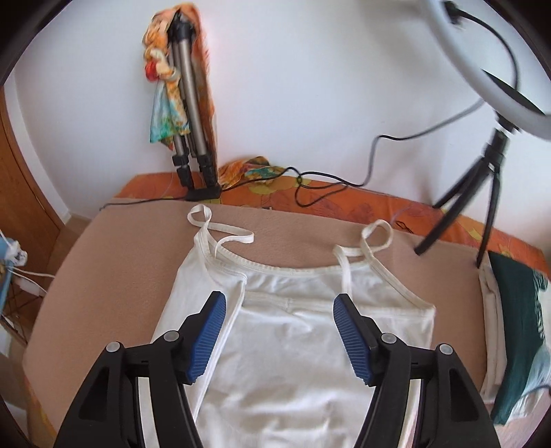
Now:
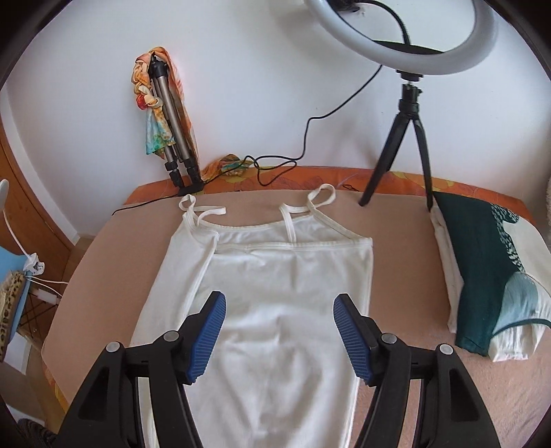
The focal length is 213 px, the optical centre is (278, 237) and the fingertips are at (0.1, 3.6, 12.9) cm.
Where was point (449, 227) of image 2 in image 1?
[503, 297]
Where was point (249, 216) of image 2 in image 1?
[286, 253]
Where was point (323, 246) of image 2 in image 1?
[385, 313]
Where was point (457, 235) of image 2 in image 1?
[509, 306]
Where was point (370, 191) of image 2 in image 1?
[432, 238]
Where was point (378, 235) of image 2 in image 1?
[436, 298]
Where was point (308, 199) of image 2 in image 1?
[362, 238]
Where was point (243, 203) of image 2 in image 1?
[276, 229]
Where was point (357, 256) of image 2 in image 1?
[418, 327]
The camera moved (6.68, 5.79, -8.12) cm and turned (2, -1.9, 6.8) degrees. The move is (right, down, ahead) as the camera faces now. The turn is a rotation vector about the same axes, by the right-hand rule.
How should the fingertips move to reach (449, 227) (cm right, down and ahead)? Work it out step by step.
Match in image 1: (503, 297)
Lens distortion: too large to triangulate
Depth ~ 20.1 cm
Right of the camera ~ 21.3 cm
Down from the camera ~ -1.2 cm
From the fingertips = (right, down, depth) - fingertips = (21.3, -1.2, 20.1) - (0.1, 3.6, 12.9) = (21.2, -4.8, 7.2) cm
Between the fingers? no
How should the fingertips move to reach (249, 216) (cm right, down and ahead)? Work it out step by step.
Match in image 1: (286, 253)
Lens distortion: small
With the camera's turn undone = (286, 253) rotated by (-2, 1.9, -6.8) degrees = (295, 259)
Disparity in x = 295 - 249 = 46 px
Pixels from centre = 295 - 278 = 17 px
Depth = (focal length * move right - pixels from centre * move ahead) / disparity = (213 * 6.68 - 17 * (-8.12)) / 46 = (1422.84 - (-138.04)) / 46 = 1560.88 / 46 = 33.9 cm
Right of the camera = (x - centre x) * depth / focal length = (249 - 278) * 33.9 / 213 = -4.6 cm
Down from the camera = (y - centre y) * depth / focal length = (216 - 237) * 33.9 / 213 = -3.3 cm
From the fingertips = (right, down, depth) - fingertips = (-4.6, -3.3, 33.9) - (0.1, 3.6, 12.9) = (-4.7, -6.9, 21.0) cm
Between the fingers? no
